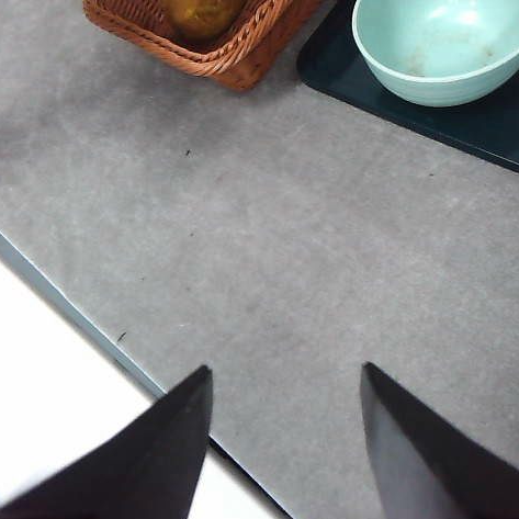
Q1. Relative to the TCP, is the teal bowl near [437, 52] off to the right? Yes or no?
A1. yes

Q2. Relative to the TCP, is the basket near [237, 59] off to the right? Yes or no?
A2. no

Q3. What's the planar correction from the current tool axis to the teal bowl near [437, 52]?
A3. right 11.2 cm and up 8.4 cm

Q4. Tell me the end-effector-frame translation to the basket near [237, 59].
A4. left 3.3 cm, up 7.8 cm and forward 27.5 cm

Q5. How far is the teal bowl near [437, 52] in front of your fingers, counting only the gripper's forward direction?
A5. 29.3 cm

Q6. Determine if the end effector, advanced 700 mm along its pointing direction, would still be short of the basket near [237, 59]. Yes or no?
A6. no

